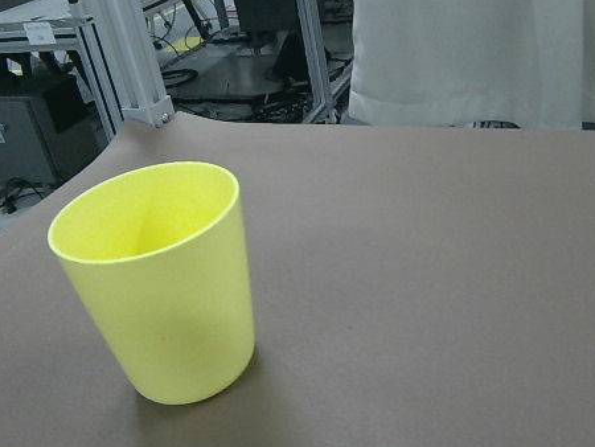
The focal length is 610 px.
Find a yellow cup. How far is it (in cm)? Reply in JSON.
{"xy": [169, 340], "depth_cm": 25.5}
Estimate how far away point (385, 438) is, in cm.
24.3
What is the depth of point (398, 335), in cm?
29.0
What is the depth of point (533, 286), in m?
0.301
